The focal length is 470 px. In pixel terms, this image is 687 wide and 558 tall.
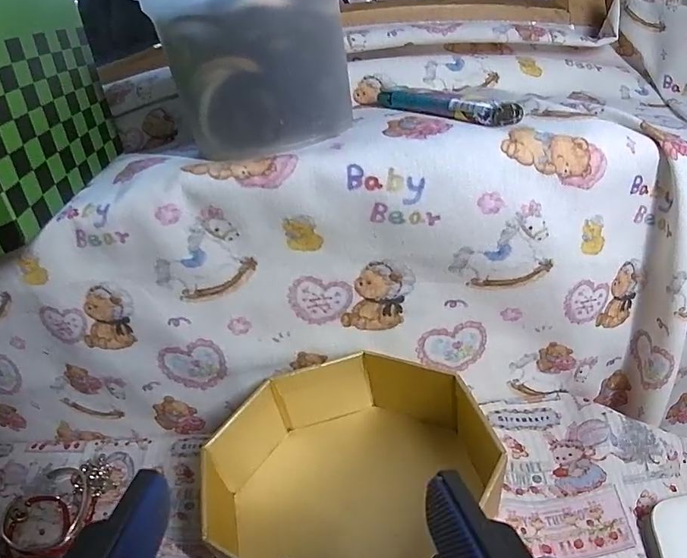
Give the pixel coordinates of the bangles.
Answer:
(52, 512)

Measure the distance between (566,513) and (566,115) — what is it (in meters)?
0.181

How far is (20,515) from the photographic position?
19.7cm

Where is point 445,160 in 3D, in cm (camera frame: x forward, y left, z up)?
(17.7, -4.0, 4.7)

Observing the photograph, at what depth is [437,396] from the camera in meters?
0.214

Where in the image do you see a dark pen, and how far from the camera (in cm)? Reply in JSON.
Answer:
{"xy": [447, 106], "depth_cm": 20.3}

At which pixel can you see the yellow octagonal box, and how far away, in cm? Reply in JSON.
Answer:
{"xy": [356, 376], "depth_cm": 23.1}

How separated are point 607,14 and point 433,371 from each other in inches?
12.33

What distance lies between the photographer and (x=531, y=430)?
22.4cm

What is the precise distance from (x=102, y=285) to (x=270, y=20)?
14.1 cm

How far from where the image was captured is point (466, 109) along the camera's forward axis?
7.66 inches

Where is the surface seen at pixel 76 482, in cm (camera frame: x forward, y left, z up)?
(22.0, 15.7, -11.5)

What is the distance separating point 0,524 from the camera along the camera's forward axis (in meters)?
0.191

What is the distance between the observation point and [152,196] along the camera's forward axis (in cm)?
18.2

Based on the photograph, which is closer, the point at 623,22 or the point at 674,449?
the point at 674,449

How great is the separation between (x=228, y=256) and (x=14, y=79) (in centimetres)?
13.5

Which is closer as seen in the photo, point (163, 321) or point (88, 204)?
point (88, 204)

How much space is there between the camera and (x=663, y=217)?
0.610 ft

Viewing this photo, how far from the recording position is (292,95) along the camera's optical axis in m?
0.185

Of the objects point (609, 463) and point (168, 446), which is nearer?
point (609, 463)

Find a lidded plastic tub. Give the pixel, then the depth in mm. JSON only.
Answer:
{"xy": [257, 42], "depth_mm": 169}
